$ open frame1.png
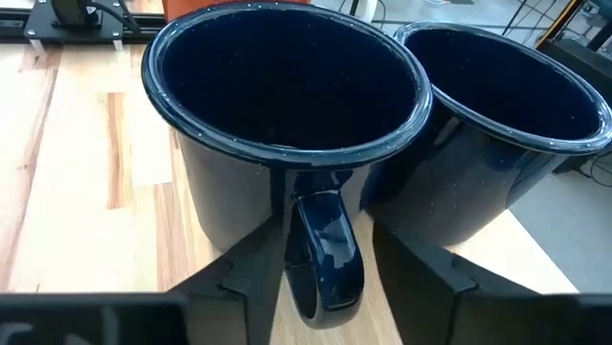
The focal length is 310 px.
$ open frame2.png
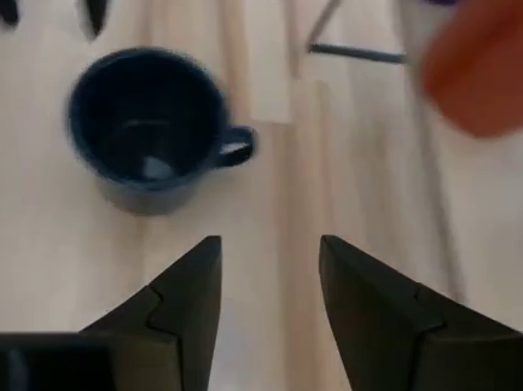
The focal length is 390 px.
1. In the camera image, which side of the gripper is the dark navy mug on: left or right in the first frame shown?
Right.
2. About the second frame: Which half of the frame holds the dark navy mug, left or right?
Left.
